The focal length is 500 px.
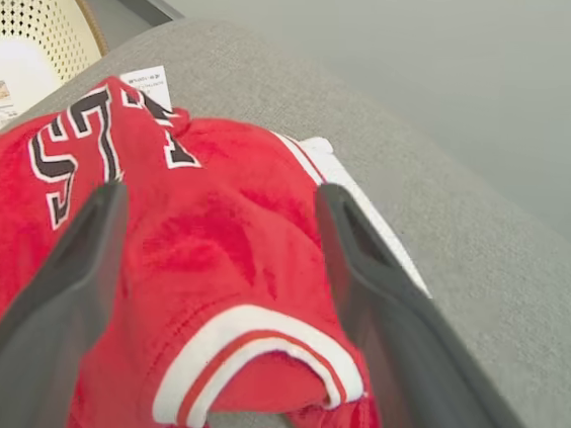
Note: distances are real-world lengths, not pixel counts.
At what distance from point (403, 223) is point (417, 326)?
275mm

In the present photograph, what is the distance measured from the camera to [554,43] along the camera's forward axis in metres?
0.562

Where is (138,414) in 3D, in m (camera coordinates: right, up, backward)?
(-0.049, -0.066, -0.164)

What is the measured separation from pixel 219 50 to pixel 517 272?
0.276 meters

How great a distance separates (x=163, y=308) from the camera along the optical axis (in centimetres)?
16.5

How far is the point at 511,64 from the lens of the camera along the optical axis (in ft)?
1.964

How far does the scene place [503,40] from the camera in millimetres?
584

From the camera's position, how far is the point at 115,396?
16.4 cm

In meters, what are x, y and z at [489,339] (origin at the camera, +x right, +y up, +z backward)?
(0.123, -0.076, -0.319)

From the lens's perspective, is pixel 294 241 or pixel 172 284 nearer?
pixel 172 284

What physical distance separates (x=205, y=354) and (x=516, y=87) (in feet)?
1.916

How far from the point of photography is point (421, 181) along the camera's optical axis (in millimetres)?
380

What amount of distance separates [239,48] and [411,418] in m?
0.372

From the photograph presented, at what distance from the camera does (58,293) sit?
73 millimetres

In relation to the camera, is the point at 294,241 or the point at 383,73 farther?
the point at 383,73

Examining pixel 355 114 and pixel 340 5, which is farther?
pixel 340 5

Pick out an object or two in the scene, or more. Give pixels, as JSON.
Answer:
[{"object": "small white tag", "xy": [150, 85]}]

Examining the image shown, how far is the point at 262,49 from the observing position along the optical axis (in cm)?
40.7
